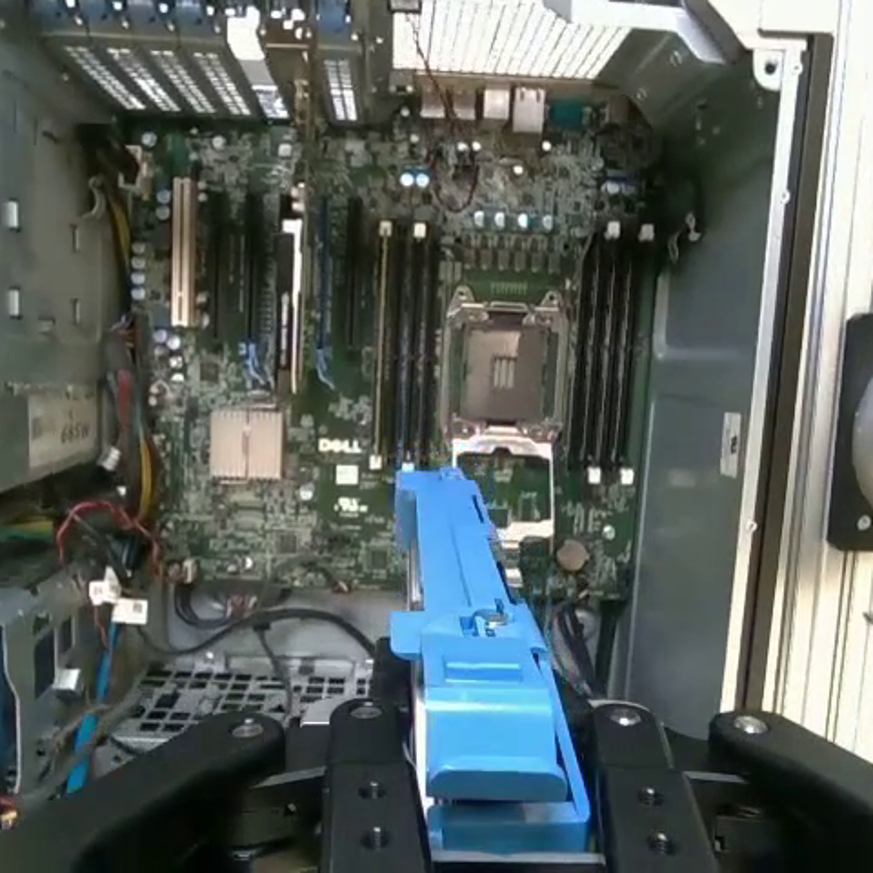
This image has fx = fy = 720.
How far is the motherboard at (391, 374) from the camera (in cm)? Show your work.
Physical span ≈ 29.0 cm
Edge pixels: (391, 122), (391, 588)
Span in the image = 588 - 122 = 466 px
Distance from the camera = focal length × physical span / span in the image = 720 × 29.0 / 466 = 44.8 cm
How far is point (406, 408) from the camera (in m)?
0.450
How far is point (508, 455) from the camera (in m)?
0.458
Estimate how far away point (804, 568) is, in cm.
50.3
